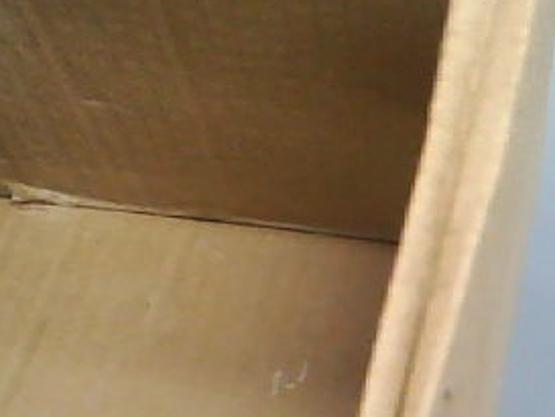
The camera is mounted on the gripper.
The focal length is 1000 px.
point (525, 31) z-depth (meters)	0.119
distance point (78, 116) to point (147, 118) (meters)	0.026
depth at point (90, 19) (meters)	0.296
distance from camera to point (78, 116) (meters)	0.336
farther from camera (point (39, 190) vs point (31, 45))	point (39, 190)
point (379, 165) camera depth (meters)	0.322
